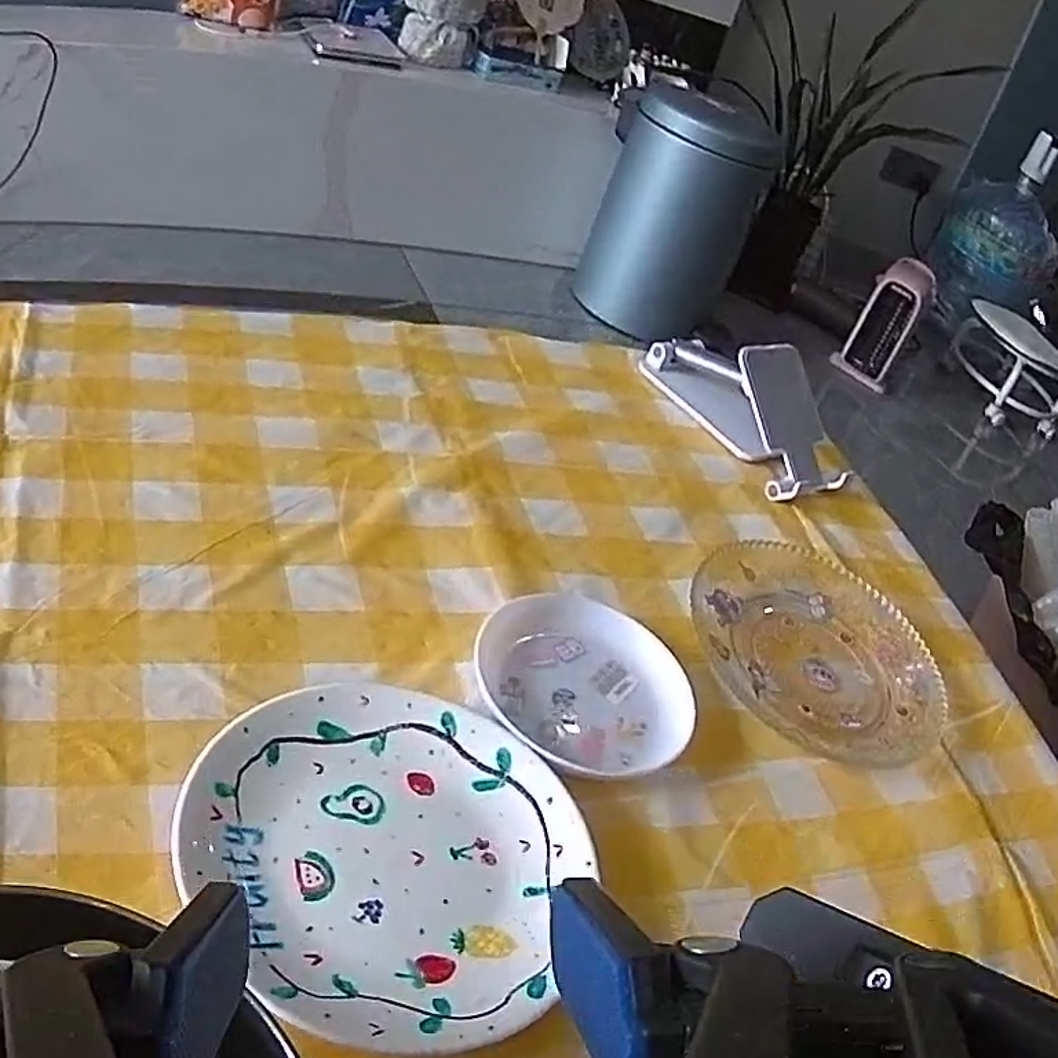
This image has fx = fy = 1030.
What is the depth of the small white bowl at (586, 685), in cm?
42.2
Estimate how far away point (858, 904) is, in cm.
37.7
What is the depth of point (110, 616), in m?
0.388
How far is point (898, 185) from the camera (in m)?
1.941
